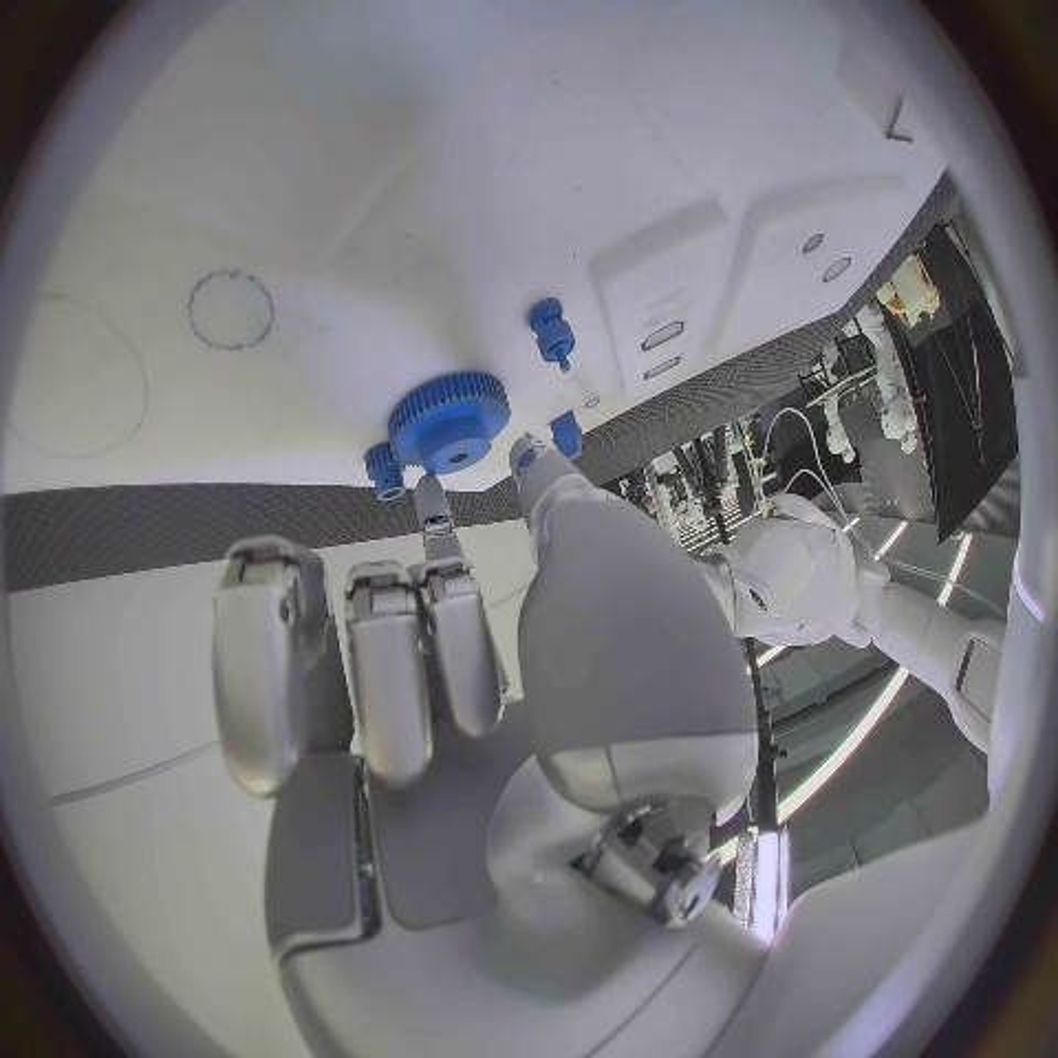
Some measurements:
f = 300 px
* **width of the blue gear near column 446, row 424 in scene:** 6 centimetres.
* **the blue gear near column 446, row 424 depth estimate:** 13 centimetres.
